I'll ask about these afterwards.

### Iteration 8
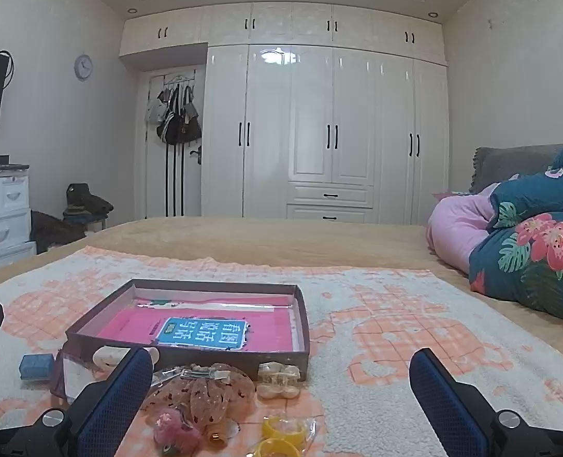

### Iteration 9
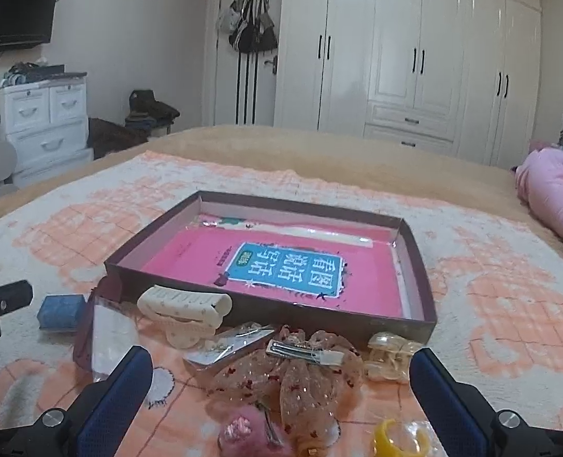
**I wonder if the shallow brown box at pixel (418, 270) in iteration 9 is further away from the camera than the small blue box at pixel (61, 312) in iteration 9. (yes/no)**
yes

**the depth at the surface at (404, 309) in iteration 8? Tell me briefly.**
52.2 centimetres, roughly.

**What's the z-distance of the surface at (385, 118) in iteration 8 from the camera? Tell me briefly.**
About 276.9 centimetres.

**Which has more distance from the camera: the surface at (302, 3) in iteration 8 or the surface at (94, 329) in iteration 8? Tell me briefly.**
My answer is the surface at (302, 3) in iteration 8.

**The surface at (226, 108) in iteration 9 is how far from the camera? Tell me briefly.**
The camera is 334.0 centimetres from the surface at (226, 108) in iteration 9.

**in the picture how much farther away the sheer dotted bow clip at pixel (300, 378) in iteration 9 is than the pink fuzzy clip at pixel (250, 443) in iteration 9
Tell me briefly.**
3.0 centimetres.

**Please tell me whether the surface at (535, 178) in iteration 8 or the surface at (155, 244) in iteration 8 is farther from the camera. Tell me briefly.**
The surface at (155, 244) in iteration 8 is farther.

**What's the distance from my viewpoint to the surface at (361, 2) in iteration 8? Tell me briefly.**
The camera is 252.6 centimetres from the surface at (361, 2) in iteration 8.

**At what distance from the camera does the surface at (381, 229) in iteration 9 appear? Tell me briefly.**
The surface at (381, 229) in iteration 9 sits about 42.8 centimetres away.

